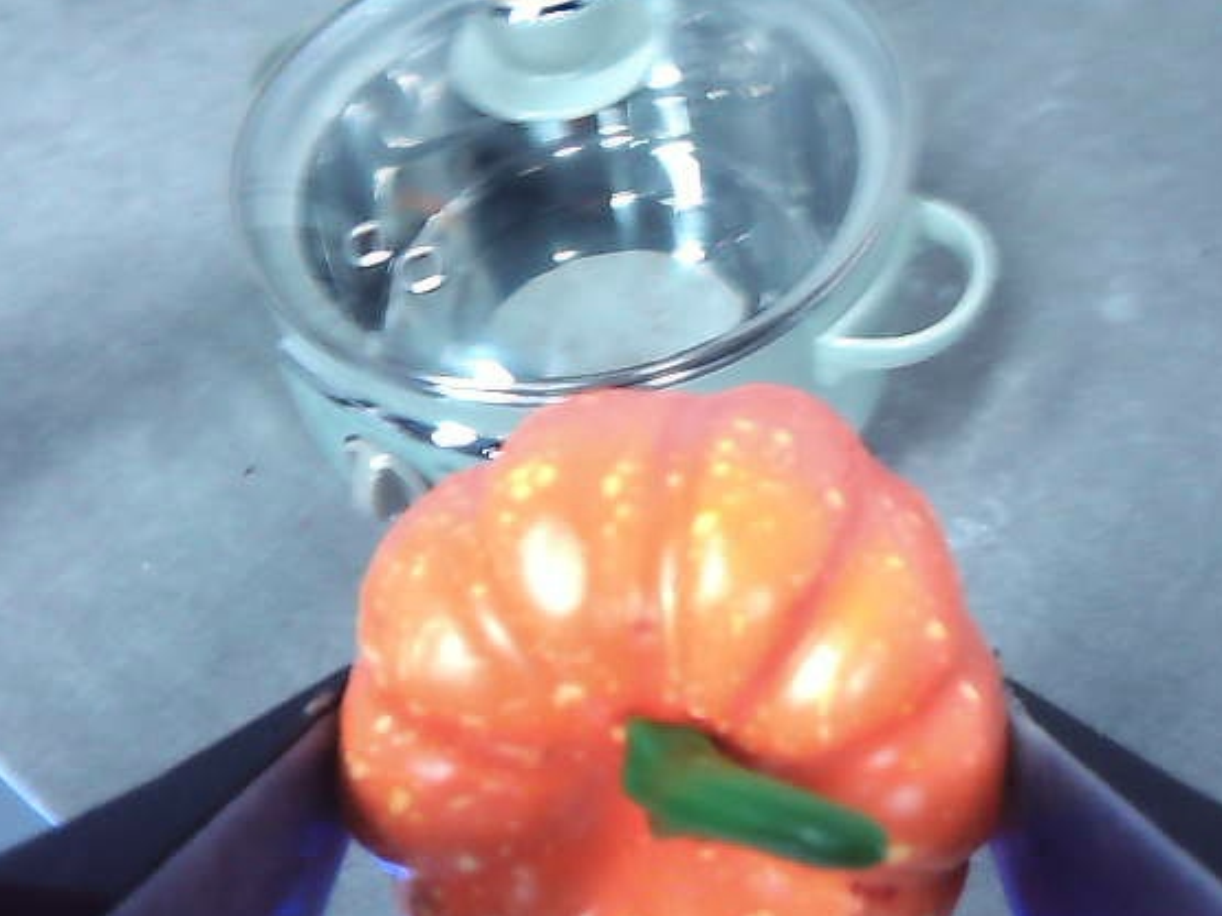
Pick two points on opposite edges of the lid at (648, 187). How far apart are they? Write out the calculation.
Real size ≈ 23.9 cm
Endpoints: (236, 187), (903, 187)
Size in the image = 903 - 236 = 667 px
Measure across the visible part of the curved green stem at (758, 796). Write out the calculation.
Real size ≈ 2.3 cm
Endpoints: (623, 769), (873, 820)
Size in the image = √((873 - 623)² + (820 - 769)²) = 255 px
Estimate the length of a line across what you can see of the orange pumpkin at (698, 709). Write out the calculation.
Real size ≈ 7.2 cm
Endpoints: (344, 709), (1005, 709)
Size in the image = 1005 - 344 = 661 px
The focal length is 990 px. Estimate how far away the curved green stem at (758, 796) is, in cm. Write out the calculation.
Distance = focal length · real size / size in the image = 990 · 2.3 / 255 = 8.9 cm
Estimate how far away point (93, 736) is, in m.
0.40
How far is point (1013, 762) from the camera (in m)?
0.12
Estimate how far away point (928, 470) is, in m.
0.43
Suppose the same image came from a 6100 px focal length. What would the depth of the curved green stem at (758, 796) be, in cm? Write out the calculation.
Distance = focal length · real size / size in the image = 6100 · 2.3 / 255 = 55.0 cm
